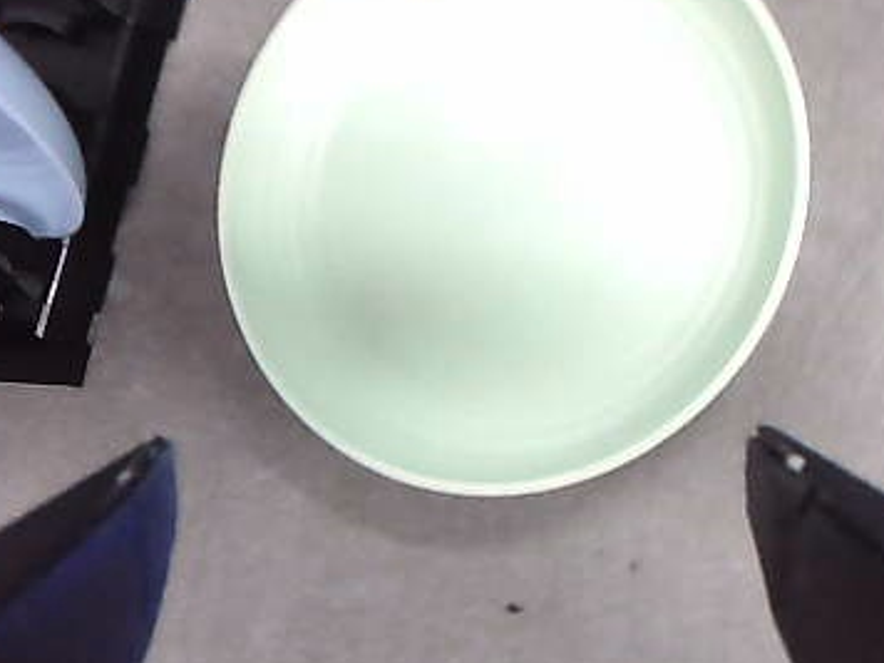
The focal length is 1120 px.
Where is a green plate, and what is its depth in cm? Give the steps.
Location: (512, 184)
Opposite edges: (234, 311), (796, 77)
Apparent size = √((796 − 234)² + (311 − 77)²) = 609 px
Actual size ≈ 20.1 cm
Depth = focal length × actual size / apparent size = 1120 × 20.1 / 609 = 37.0 cm
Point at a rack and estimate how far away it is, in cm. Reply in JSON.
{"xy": [110, 21], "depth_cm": 43.7}
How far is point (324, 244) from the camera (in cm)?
40.7
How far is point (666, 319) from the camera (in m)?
0.357
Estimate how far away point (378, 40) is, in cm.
40.4
